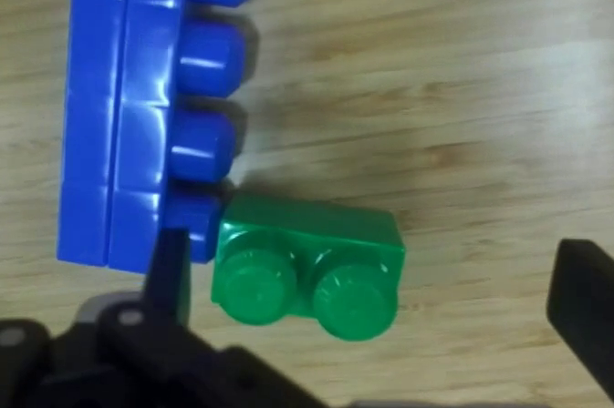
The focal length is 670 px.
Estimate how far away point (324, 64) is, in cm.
24.9
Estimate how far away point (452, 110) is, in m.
0.248
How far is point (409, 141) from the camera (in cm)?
25.3
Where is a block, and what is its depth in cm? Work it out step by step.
Position in the image: (310, 258)
Endpoints: (217, 254), (398, 280)
Apparent span = sqrt((398 - 217)^2 + (280 - 254)^2) = 183 px
Actual span ≈ 6.1 cm
Depth = focal length * actual span / apparent span = 670 * 6.1 / 183 = 22.3 cm
